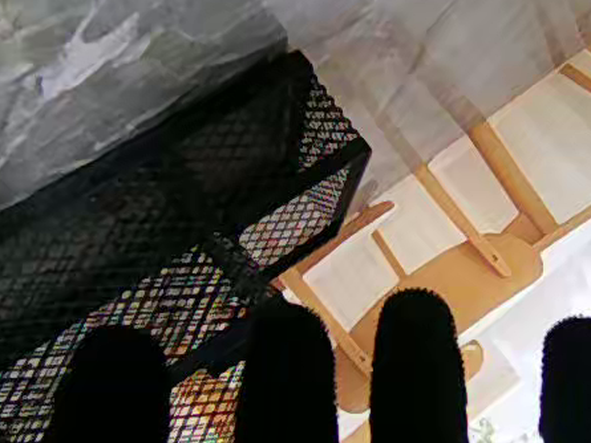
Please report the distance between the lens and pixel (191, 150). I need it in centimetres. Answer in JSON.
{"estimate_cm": 23.7}
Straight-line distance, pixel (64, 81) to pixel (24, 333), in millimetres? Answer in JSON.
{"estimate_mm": 91}
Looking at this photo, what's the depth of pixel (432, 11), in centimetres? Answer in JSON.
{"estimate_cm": 28.8}
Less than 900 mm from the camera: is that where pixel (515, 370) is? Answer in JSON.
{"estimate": true}
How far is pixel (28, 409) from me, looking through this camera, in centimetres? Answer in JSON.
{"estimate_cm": 24.3}
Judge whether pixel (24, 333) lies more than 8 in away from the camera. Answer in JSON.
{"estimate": true}
